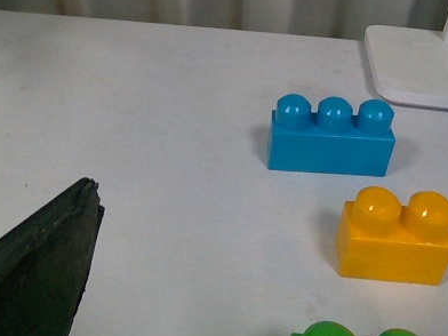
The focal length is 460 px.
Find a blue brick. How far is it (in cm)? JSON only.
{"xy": [330, 140], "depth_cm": 35.2}
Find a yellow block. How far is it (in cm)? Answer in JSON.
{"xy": [390, 241], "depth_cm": 26.8}
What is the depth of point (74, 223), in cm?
8.5
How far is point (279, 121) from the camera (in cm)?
35.4
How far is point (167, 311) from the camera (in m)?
0.27
